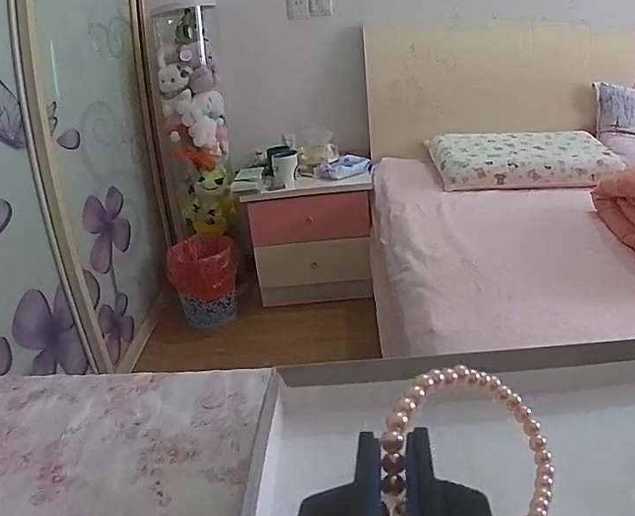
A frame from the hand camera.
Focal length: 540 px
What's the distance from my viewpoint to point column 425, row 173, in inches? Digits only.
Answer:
73.8
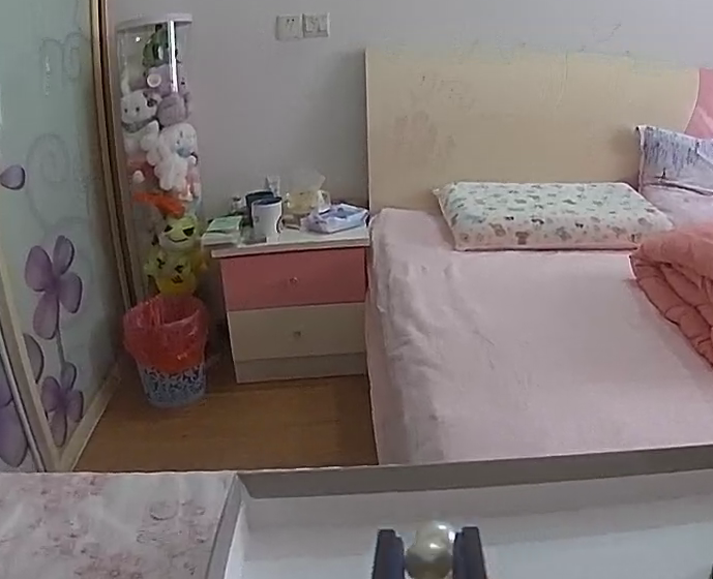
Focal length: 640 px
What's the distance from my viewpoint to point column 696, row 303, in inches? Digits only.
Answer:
47.6
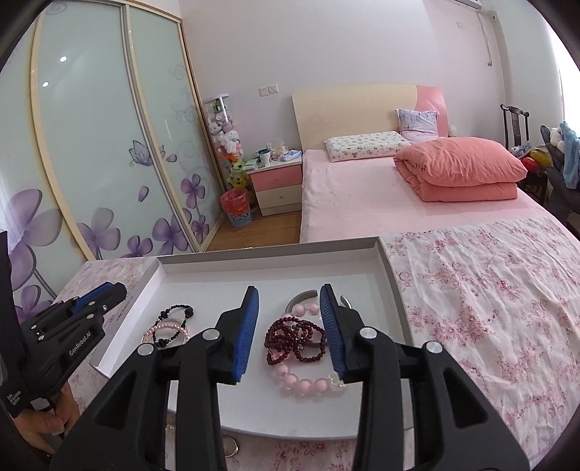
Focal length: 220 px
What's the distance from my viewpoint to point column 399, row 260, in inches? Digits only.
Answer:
10.0
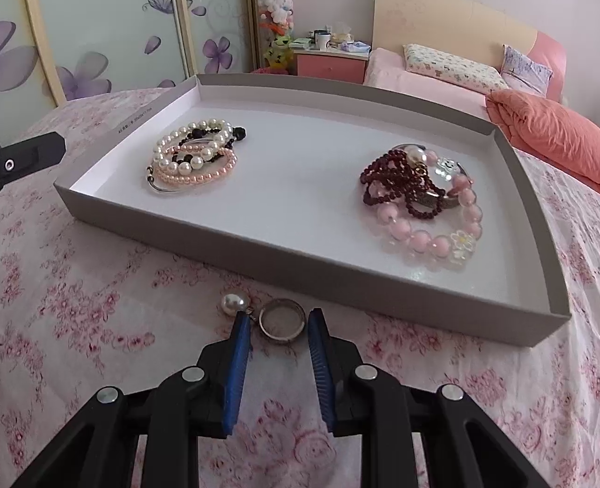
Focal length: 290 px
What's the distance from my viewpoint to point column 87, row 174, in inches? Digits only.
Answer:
6.9
